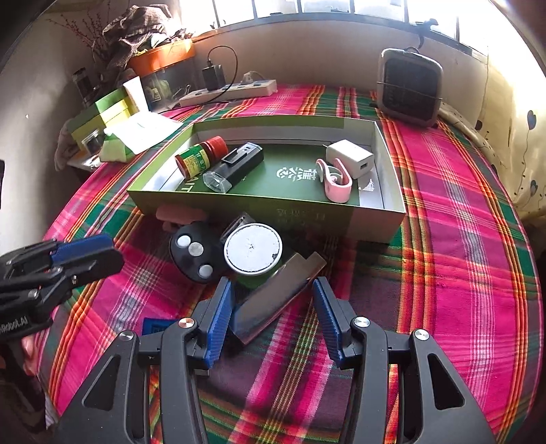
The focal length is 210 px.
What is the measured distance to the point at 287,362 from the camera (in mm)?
105

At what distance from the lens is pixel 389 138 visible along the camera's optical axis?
0.244 m

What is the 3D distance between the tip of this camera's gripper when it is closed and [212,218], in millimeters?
76

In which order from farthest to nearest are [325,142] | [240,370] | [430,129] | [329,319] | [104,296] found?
[430,129]
[325,142]
[104,296]
[240,370]
[329,319]

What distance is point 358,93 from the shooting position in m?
0.389

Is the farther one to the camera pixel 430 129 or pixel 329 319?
pixel 430 129

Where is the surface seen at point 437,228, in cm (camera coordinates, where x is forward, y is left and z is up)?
(14.4, -14.8, 0.1)

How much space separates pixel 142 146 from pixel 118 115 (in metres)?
0.347

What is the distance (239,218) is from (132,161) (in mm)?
301

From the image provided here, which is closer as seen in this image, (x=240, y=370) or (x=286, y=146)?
(x=240, y=370)

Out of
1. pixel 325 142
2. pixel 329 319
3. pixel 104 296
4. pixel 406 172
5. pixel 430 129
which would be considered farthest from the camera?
pixel 430 129

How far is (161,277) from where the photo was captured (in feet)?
0.497

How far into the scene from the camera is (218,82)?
424 millimetres

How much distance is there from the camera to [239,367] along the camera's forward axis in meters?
0.106

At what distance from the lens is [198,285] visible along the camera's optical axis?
14.4 centimetres

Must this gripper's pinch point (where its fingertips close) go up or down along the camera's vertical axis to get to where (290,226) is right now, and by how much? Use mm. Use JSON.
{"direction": "up", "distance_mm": 39}

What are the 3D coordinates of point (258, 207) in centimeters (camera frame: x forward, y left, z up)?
(14.6, 0.9, 1.5)

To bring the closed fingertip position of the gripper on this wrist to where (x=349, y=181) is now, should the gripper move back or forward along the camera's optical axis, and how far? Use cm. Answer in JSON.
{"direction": "forward", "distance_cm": 3.7}

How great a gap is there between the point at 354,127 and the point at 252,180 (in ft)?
0.448

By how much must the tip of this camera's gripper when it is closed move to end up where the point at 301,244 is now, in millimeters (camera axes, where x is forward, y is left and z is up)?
(26, -21, 25)

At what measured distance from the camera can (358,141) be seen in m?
0.225

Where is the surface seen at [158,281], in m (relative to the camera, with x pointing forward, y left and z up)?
(0.149, 0.092, -0.042)

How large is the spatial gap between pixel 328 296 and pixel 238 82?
699 mm

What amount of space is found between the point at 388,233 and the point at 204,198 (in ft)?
0.452

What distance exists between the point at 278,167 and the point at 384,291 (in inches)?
6.16

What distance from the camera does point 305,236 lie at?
15.8 cm

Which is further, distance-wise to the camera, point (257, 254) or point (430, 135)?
point (430, 135)
